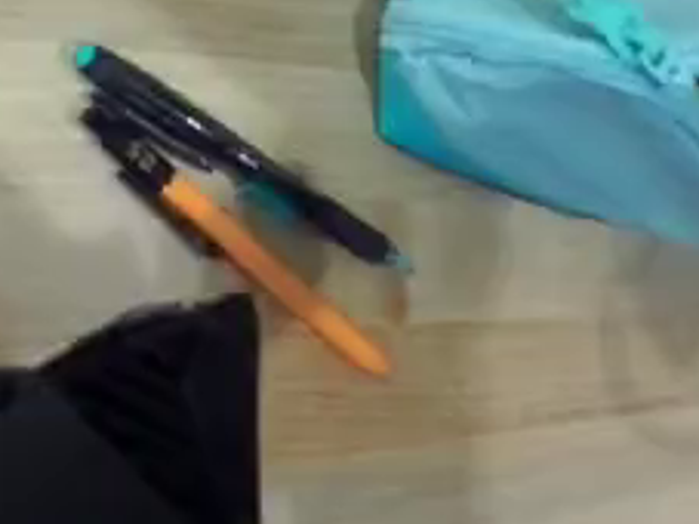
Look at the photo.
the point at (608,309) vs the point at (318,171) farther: the point at (608,309)
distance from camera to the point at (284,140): 0.376 metres
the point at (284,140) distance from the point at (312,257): 0.042 metres
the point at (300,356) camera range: 0.389 metres
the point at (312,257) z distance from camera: 0.389 metres
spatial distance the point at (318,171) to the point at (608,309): 0.159 metres
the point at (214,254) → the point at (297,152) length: 0.046 metres
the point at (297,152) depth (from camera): 0.379 metres
